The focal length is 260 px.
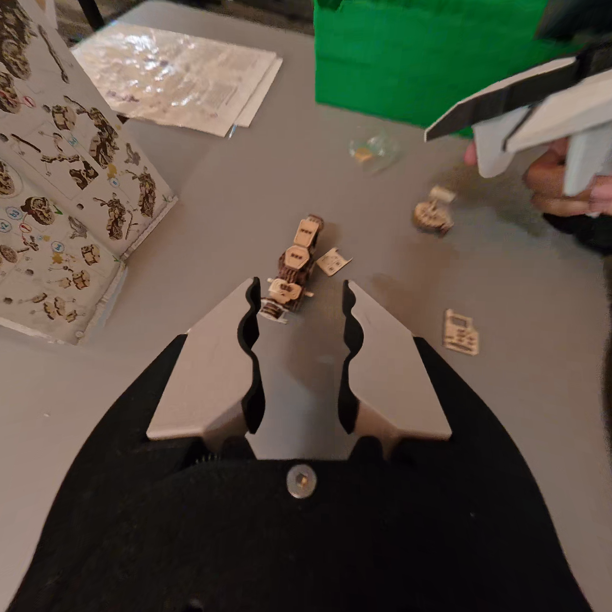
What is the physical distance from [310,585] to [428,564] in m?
0.019

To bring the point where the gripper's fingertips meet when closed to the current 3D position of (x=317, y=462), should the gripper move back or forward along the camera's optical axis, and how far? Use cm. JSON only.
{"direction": "back", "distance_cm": 10.0}

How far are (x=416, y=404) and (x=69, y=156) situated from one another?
0.892 ft

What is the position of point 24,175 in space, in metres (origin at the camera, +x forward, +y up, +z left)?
(0.168, 0.085, 0.184)

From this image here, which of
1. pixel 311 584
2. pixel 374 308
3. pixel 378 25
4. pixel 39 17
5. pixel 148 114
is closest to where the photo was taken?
pixel 311 584

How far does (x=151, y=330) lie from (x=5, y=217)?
0.109 meters

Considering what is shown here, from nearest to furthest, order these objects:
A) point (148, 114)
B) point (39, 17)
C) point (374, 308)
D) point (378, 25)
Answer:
point (374, 308), point (39, 17), point (378, 25), point (148, 114)

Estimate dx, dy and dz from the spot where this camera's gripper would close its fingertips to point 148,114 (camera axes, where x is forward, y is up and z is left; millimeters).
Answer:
(180, 234, 204)

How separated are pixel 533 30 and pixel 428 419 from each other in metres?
0.611

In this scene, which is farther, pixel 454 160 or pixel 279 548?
pixel 454 160

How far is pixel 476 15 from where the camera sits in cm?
37.6

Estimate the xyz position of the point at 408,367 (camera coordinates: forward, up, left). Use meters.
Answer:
(0.080, -0.019, -0.032)

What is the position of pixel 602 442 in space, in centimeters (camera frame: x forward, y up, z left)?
(20.0, -10.7, -23.2)

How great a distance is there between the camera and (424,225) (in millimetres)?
268

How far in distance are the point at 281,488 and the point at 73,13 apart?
3.313 meters

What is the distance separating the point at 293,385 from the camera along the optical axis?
0.204 metres

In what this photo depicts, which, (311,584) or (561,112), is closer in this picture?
(311,584)

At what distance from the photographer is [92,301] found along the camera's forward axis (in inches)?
8.18

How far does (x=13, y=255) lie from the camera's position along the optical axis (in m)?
0.162

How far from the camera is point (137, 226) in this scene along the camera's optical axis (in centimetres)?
24.5

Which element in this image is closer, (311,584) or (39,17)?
(311,584)

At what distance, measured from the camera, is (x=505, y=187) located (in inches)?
12.50

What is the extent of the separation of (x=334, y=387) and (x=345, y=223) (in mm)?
171

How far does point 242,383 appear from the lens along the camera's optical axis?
0.074 m

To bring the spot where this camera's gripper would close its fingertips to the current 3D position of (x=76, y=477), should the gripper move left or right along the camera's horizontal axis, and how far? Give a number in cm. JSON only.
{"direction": "left", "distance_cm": 4.8}

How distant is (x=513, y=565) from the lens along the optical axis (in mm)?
40

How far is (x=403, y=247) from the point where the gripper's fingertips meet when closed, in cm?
16.2
